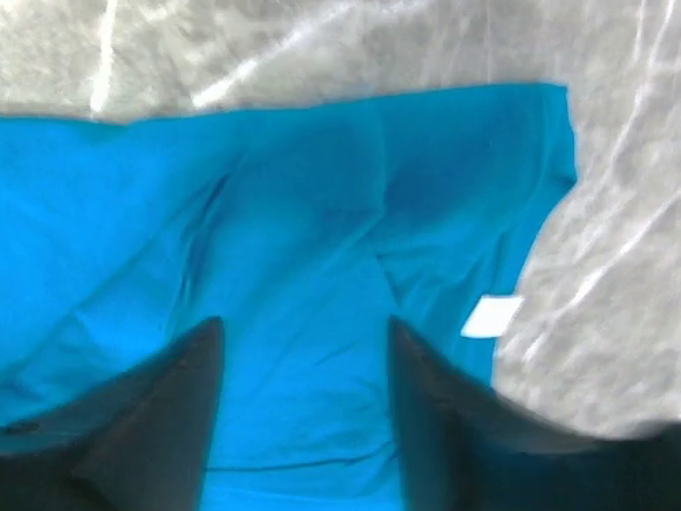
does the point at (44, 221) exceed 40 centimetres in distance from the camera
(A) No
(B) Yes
A
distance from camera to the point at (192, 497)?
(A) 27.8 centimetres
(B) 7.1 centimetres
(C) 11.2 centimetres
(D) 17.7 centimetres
C
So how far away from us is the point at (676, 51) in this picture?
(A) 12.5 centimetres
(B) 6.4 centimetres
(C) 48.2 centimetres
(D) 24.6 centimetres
D
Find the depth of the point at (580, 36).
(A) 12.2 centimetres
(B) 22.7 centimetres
B
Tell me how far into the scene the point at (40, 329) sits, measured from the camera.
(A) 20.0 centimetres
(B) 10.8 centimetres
A
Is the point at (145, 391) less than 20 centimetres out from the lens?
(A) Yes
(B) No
A
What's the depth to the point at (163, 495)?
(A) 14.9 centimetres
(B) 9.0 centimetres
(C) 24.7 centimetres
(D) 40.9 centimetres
B
